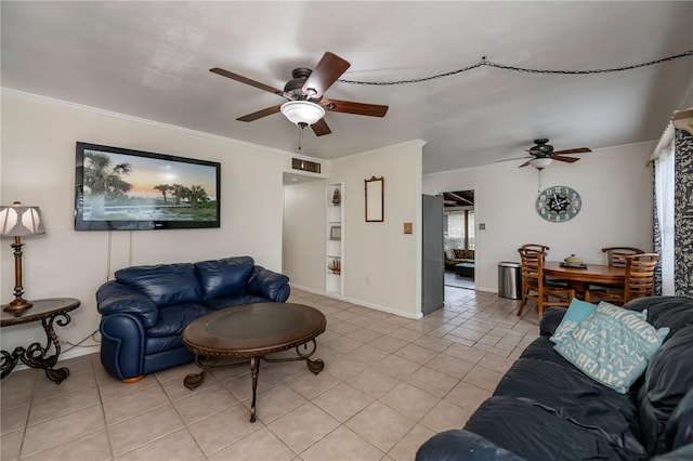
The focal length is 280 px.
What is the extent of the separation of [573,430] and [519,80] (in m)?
2.52

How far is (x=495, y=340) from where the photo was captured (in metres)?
3.37

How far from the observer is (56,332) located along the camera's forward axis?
285 centimetres

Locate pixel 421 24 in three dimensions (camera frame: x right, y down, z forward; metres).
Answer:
(0.47, -1.28, 1.75)

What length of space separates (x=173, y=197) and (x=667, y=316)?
14.8 ft

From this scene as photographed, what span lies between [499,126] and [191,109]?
3.64 metres

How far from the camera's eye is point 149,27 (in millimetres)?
1800

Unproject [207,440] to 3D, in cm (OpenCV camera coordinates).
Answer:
(-88, 133, 178)

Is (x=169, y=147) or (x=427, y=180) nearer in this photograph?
(x=169, y=147)

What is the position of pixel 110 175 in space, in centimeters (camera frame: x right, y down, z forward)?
(-257, -60, 307)

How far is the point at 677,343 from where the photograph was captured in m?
1.33

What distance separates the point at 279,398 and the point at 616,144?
5.84 meters

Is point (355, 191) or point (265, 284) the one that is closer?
point (265, 284)

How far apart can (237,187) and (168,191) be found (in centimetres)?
91

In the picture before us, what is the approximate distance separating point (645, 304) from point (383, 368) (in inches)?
78.7

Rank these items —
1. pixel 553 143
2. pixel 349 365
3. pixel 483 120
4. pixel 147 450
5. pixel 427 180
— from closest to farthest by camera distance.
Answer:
pixel 147 450
pixel 349 365
pixel 483 120
pixel 553 143
pixel 427 180

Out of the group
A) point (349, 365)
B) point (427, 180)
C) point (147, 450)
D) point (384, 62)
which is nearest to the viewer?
point (147, 450)

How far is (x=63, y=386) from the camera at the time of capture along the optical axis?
93.3 inches

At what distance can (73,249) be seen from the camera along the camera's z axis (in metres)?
2.93

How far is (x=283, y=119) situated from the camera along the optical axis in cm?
326

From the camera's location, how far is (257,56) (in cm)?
207

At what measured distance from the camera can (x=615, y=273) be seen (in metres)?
3.54

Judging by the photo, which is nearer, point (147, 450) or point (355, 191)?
point (147, 450)
